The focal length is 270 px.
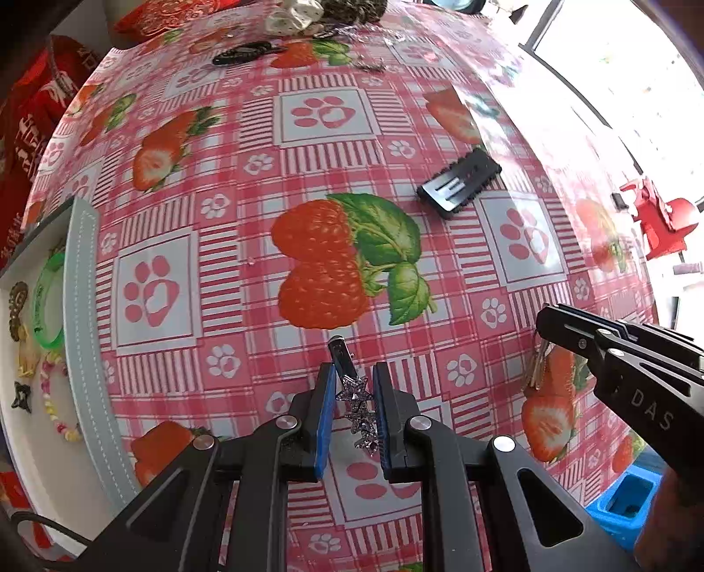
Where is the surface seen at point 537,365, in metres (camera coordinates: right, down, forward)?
(0.119, 0.042, 0.144)

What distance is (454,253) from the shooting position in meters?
0.155

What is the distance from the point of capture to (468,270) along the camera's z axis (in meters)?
0.154

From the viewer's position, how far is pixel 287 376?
0.133 meters

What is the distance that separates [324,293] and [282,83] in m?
0.198

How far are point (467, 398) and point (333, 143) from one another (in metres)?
0.185

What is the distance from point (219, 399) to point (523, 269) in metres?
0.203

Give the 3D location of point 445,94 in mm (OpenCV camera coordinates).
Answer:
(85, -194, 190)

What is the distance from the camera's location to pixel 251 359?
13.3 cm

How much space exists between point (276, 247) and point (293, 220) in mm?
19

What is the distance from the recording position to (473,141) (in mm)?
178

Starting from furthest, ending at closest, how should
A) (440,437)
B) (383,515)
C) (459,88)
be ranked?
(459,88) → (383,515) → (440,437)

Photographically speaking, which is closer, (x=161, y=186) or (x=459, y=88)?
(x=161, y=186)

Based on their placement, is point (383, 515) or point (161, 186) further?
point (161, 186)

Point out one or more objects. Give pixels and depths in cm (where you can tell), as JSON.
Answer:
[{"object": "green bangle", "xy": [47, 303]}, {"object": "desk", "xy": [308, 176], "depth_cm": 15.7}, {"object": "pastel bead bracelet", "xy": [56, 404]}]

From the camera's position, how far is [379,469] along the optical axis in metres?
0.128

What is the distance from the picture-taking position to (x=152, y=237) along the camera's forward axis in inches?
5.49

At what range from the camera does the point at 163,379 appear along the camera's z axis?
0.124m
